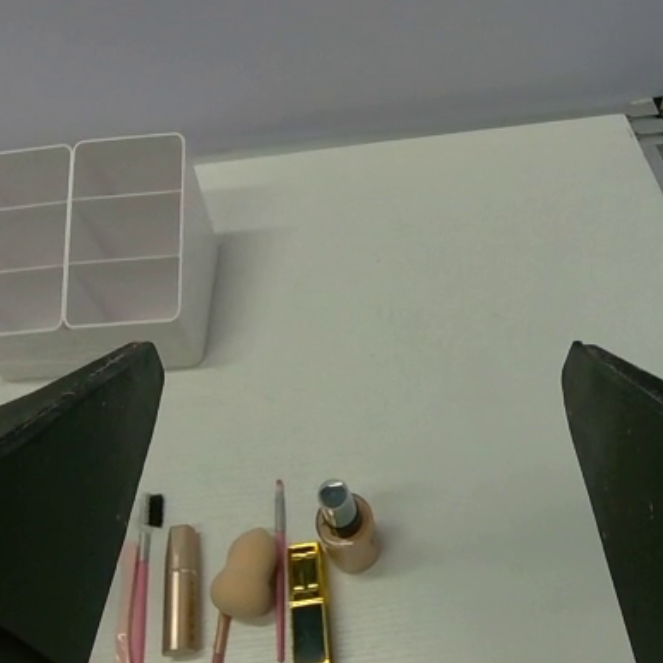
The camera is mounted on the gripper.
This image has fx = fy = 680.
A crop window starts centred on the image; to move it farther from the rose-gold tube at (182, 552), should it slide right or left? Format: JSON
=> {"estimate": "right"}
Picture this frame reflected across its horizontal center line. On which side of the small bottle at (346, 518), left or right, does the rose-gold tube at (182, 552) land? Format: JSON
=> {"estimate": "left"}
